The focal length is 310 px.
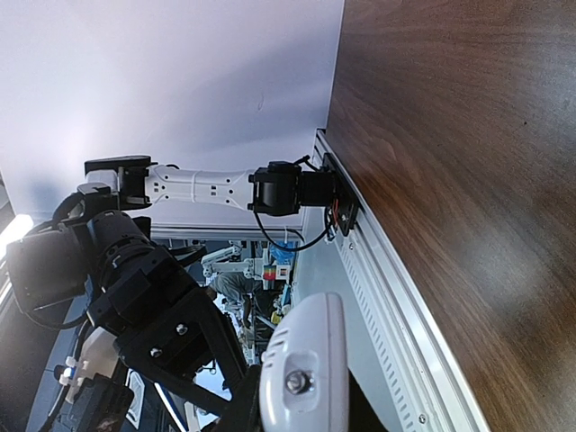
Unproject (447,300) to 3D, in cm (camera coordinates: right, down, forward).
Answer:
(13.6, 7.5, 23.7)

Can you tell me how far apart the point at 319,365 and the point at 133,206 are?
20.36 inches

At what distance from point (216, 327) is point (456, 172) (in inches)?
8.56

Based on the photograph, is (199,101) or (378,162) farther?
(199,101)

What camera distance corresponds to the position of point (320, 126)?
26.46 inches

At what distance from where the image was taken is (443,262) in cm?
24.8

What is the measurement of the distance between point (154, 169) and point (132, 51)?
303mm

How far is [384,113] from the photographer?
14.28 inches

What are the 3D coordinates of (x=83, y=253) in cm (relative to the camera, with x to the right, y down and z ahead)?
(-16.3, 3.0, 19.8)

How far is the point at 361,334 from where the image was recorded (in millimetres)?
418

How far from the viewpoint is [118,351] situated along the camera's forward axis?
0.142 meters

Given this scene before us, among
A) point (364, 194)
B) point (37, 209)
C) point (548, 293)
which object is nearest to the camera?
point (548, 293)

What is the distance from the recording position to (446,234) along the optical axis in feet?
0.800

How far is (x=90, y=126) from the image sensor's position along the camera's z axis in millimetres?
611

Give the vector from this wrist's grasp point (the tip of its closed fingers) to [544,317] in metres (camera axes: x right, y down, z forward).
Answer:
(0.151, 0.008, 0.042)

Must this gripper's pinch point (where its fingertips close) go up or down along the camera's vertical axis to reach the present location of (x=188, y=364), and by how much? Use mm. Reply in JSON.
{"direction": "down", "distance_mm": 37}

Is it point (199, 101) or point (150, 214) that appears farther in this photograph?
point (150, 214)

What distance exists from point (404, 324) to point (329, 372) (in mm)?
292

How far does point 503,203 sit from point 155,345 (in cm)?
24.0

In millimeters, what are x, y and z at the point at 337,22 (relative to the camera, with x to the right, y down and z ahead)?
(93, -391, 533)

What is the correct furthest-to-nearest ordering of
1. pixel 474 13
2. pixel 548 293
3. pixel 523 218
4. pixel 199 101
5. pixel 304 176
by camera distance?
pixel 199 101
pixel 304 176
pixel 474 13
pixel 523 218
pixel 548 293

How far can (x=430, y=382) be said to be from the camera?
242 millimetres

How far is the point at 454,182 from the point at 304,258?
2.005 ft

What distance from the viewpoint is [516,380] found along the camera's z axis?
0.145m

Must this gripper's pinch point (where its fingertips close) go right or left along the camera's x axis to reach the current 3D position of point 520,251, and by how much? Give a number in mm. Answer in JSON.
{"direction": "right", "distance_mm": 147}

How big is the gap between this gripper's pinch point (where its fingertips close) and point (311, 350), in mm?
45

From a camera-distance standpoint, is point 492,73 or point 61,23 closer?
point 492,73
